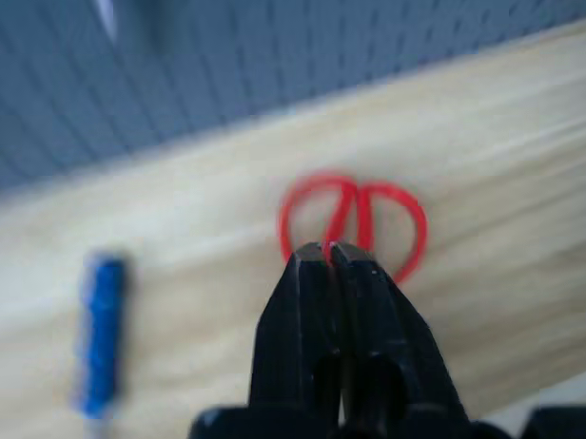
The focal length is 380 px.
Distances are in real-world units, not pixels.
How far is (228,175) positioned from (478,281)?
174mm

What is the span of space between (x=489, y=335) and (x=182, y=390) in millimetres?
162

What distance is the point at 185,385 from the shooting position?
196 millimetres

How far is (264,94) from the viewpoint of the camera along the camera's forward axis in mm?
280

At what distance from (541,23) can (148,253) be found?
357mm

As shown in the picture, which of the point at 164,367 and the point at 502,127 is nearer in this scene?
the point at 164,367

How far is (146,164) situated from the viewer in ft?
0.929

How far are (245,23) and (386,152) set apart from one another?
0.124 m

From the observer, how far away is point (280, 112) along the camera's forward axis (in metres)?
0.294

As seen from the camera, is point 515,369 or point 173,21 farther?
point 173,21

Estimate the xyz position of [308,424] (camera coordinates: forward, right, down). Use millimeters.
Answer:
(48, 2, 27)

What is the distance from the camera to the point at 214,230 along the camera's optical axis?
9.63 inches

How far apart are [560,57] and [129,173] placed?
0.349 m

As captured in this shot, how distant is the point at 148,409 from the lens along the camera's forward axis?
19.2 cm

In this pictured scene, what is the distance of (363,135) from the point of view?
0.272 meters

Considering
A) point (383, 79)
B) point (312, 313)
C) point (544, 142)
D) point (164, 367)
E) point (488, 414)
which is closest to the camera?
point (312, 313)

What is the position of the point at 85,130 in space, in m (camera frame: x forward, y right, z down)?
(0.260, -0.145, -0.062)

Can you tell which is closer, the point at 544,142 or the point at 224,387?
the point at 224,387

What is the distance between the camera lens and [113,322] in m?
0.210

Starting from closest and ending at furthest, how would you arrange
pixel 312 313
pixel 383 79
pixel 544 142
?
pixel 312 313
pixel 544 142
pixel 383 79

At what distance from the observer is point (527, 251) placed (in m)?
0.213

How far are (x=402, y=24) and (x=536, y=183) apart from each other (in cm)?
14.3

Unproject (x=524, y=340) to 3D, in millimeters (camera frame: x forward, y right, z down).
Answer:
(187, 118, 62)
